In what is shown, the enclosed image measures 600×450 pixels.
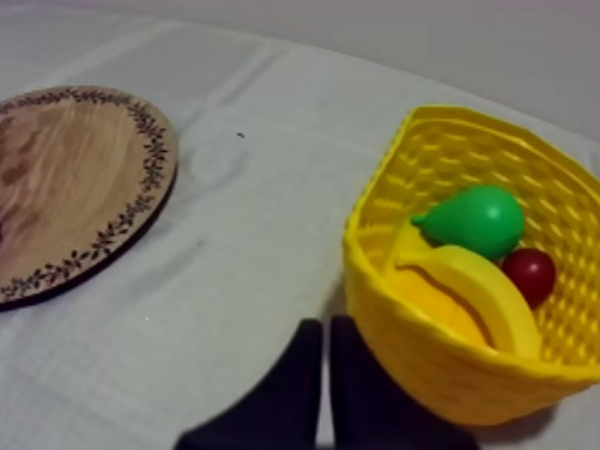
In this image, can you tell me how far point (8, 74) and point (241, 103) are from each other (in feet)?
1.089

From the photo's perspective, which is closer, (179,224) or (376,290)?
(376,290)

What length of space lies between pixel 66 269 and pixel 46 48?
0.431 metres

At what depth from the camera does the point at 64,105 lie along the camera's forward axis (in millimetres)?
456

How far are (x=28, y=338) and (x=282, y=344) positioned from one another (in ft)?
0.577

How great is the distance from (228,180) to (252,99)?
0.139 metres

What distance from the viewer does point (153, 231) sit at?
1.155 ft

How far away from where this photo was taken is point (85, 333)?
0.282m

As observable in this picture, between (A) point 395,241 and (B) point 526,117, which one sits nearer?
(A) point 395,241

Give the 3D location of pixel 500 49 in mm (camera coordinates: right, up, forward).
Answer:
(259, 233, 541)

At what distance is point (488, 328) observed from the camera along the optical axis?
301 mm

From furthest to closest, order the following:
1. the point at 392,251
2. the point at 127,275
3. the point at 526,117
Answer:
the point at 526,117 > the point at 392,251 > the point at 127,275

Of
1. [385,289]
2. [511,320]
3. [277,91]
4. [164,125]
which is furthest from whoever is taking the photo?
[277,91]

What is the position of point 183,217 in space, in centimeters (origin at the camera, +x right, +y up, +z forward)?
(-9.4, 0.6, 36.7)

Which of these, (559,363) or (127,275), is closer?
(559,363)

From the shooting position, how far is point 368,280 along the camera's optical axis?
210 millimetres

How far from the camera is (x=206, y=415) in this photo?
256 mm

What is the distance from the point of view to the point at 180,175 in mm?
401

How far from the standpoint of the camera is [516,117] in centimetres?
56.2

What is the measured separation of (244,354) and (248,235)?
0.104 metres

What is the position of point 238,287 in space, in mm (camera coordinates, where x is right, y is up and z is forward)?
(-43, -44, 325)

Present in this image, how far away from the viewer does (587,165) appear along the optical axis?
0.508 m

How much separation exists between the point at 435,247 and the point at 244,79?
31.0cm
